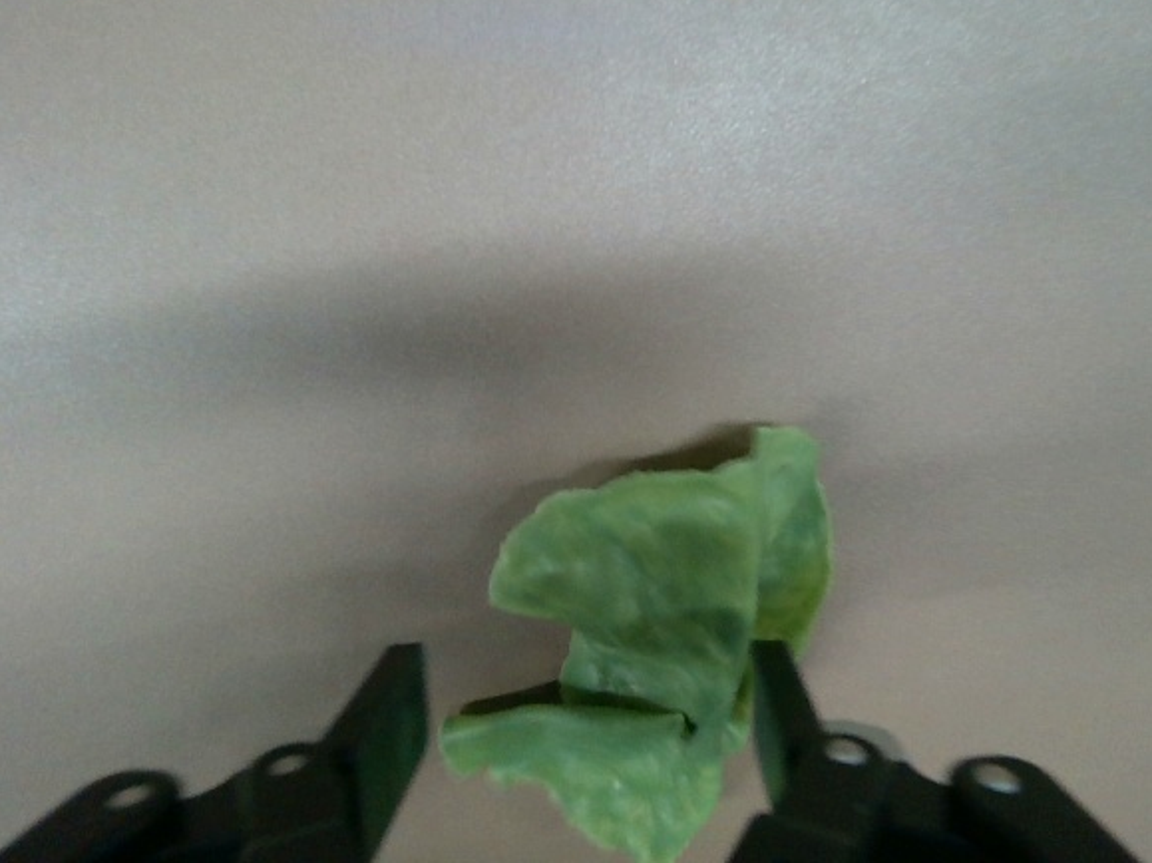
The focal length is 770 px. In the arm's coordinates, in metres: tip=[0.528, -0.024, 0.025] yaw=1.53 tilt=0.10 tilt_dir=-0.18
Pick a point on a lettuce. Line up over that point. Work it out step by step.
Lettuce: pixel (665, 625)
Going straight down, the gripper lands at: (590, 656)
Offset right in the picture ≈ 0.017 m
Offset up in the picture ≈ 0.011 m
Picture right, in the arm's axes = (cos(yaw), sin(yaw)) = (cos(1.53), sin(1.53)) = (0.041, 0.999)
Picture up, in the arm's axes = (-sin(yaw), cos(yaw)) = (-0.999, 0.041)
Move = offset right × picture right + offset up × picture up = 0.017 × (0.041, 0.999) + 0.011 × (-0.999, 0.041) = (-0.010, 0.017) m
New position = tip + move = (0.528, -0.024) + (-0.010, 0.017) = (0.518, -0.007) m
Distance to move = √((-0.010)² + 0.017²) = 0.01972 m
Lined up before moving (within 0.02 m)? 0.01972 < 0.02, so yes
